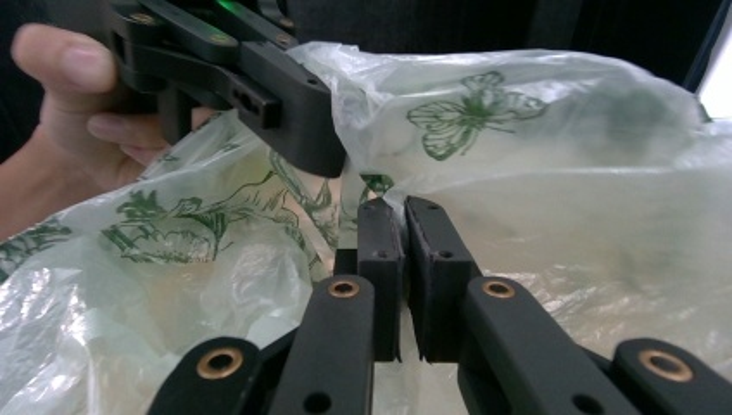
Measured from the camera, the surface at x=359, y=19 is 1.12 meters away.
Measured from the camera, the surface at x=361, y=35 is 1.14 meters away.
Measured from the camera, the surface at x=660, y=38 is 1.17 meters away.
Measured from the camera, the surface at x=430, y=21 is 1.20 meters away.
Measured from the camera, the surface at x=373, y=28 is 1.14 meters away.
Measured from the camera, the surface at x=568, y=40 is 1.34 meters away.
